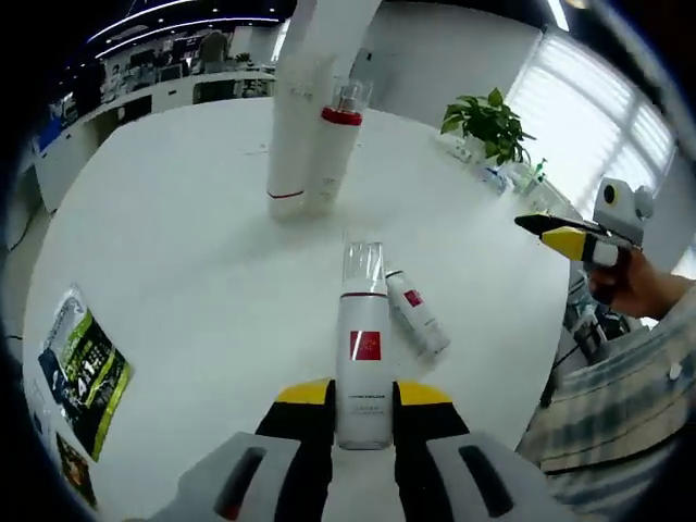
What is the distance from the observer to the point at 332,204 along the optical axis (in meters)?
0.28

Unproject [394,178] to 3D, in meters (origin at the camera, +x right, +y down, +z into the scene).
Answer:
(0.069, -0.187, 0.414)

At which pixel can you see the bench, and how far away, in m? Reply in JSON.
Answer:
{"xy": [185, 250], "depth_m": 0.183}

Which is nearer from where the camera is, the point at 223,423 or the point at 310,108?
the point at 223,423

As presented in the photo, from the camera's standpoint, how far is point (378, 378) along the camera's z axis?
3.86 inches

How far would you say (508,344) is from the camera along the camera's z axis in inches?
9.52

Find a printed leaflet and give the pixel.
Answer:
[78, 381]

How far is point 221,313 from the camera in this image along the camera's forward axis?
0.534ft

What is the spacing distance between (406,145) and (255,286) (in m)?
0.65

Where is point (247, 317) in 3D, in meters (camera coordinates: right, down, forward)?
(-0.090, 0.034, 0.170)

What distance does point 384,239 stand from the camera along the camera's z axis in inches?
11.11

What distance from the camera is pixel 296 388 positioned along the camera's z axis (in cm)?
9.5

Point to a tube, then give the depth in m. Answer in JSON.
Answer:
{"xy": [291, 131], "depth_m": 0.172}

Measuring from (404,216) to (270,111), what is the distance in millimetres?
562

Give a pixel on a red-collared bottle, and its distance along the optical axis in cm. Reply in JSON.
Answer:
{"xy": [332, 152], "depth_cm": 21.0}

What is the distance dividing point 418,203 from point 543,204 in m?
0.85

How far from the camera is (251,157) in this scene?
0.32 m

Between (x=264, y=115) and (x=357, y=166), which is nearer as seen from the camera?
(x=357, y=166)

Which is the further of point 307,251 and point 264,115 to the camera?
point 264,115

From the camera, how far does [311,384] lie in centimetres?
9.9

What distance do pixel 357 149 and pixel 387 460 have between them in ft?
1.77

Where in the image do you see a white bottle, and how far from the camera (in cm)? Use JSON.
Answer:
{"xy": [363, 364], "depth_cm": 10.1}
